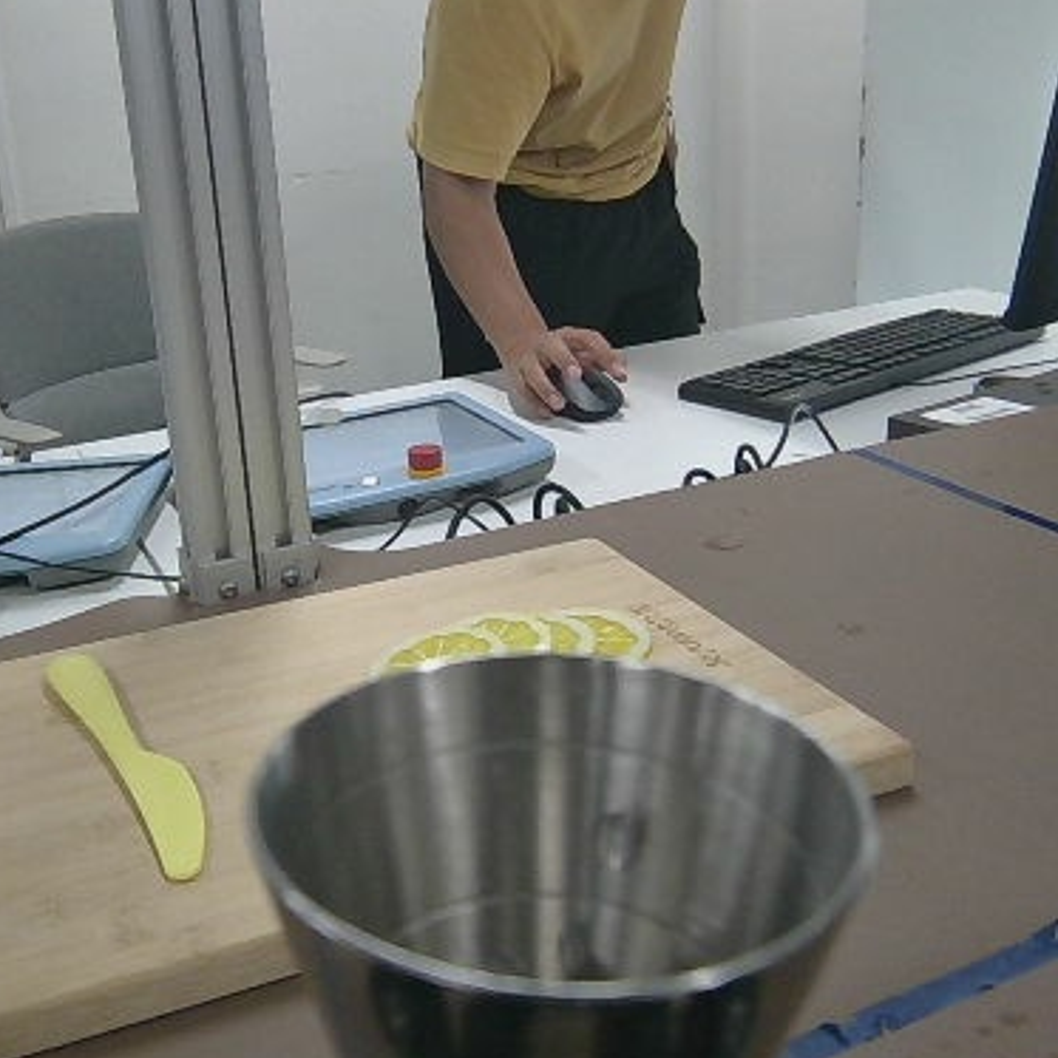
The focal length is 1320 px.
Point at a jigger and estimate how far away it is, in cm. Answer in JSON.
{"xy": [568, 880], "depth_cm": 13.9}
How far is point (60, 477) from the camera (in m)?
1.125
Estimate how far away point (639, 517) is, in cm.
75.4
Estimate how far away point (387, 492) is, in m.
1.050
